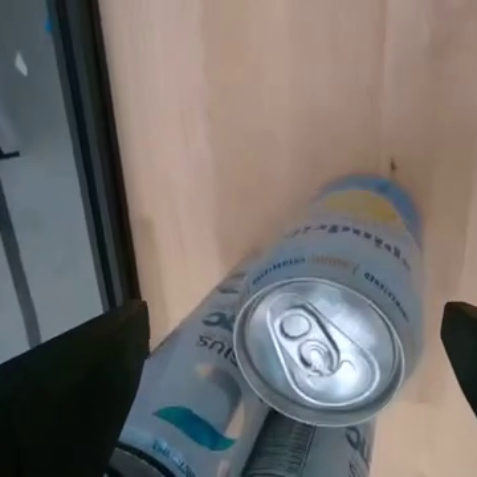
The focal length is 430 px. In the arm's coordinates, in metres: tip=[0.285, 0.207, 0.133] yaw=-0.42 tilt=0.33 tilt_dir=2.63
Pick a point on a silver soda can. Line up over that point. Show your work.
Silver soda can: pixel (330, 326)
Where the gripper would land: (322, 289)
Offset right in the picture: about 0.003 m
Offset up in the picture: about -0.011 m
Picture right, in the arm's axes = (cos(yaw), sin(yaw)) = (cos(-0.42), sin(-0.42)) = (0.913, -0.408)
Picture up, in the arm's axes = (-sin(yaw), cos(yaw)) = (0.408, 0.913)
Move = offset right * picture right + offset up * picture up = 0.003 * (0.913, -0.408) + (-0.011) * (0.408, 0.913) = (-0.002, -0.011) m
Target = tip + move = (0.285, 0.207) + (-0.002, -0.011) = (0.283, 0.196) m
Distance to move = sqrt((-0.002)^2 + (-0.011)^2) = 0.011 m
Lined up to begin with (within 0.02 m)? 0.011 < 0.02, so yes
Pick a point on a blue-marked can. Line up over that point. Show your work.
Blue-marked can: pixel (198, 415)
Where the gripper would land: (322, 289)
Offset right in the picture: about -0.037 m
Offset up in the picture: about -0.045 m
Picture right, in the arm's axes = (cos(yaw), sin(yaw)) = (cos(-0.42), sin(-0.42)) = (0.913, -0.408)
Picture up, in the arm's axes = (-sin(yaw), cos(yaw)) = (0.408, 0.913)
Move = offset right * picture right + offset up * picture up = -0.037 * (0.913, -0.408) + (-0.045) * (0.408, 0.913) = (-0.052, -0.026) m
Target = tip + move = (0.285, 0.207) + (-0.052, -0.026) = (0.233, 0.181) m
Distance to move = sqrt((-0.052)^2 + (-0.026)^2) = 0.058 m
Lined up to begin with (within 0.02 m)? 0.058 >= 0.02, so no
